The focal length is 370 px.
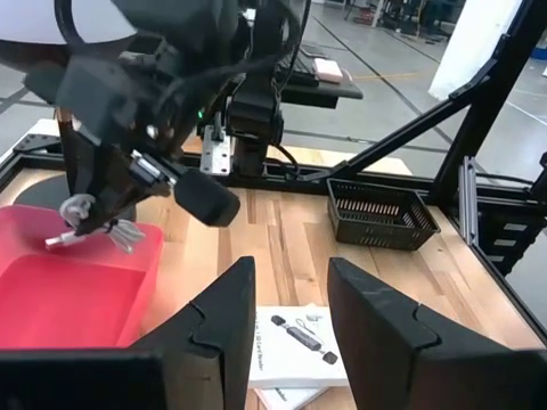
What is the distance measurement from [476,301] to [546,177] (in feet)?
1.16

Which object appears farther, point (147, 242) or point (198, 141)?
point (198, 141)

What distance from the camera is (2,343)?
1.115ft

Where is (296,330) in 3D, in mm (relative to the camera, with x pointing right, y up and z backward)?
(23, -127, -372)

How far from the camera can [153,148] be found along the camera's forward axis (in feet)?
0.85

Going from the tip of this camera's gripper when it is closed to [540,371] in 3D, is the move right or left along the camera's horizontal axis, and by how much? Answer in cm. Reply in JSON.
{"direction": "right", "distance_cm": 2.0}

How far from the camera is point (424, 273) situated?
0.54m

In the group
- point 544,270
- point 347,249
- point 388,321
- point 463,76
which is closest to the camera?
point 388,321

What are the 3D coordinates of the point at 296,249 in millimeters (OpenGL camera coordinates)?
(33, -64, -530)

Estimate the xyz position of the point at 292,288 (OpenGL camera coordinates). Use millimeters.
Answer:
(23, -106, -468)

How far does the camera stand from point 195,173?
0.858ft

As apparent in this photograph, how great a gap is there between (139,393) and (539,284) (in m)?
2.38

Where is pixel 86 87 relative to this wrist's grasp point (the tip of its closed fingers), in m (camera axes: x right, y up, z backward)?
(-0.121, 0.092, -0.111)

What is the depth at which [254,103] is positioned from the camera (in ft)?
1.77

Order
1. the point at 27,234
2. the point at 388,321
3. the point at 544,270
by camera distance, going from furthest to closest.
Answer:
the point at 544,270
the point at 27,234
the point at 388,321

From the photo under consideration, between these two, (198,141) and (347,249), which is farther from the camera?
(198,141)

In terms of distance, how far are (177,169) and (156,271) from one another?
0.662ft

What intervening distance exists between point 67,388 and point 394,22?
6.51 metres

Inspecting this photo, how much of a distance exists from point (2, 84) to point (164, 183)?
3.40 metres

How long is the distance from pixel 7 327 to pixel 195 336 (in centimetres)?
40.1

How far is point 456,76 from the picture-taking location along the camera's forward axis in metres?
3.83

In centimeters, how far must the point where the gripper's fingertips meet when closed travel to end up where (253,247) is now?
41.2

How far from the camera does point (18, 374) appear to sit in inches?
1.31

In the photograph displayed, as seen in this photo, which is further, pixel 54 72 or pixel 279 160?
pixel 279 160

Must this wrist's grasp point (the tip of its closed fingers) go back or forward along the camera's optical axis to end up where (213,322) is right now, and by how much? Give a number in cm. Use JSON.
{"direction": "back", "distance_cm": 4.4}

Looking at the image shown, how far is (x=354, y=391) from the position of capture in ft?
0.28

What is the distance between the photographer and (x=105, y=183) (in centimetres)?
27.9
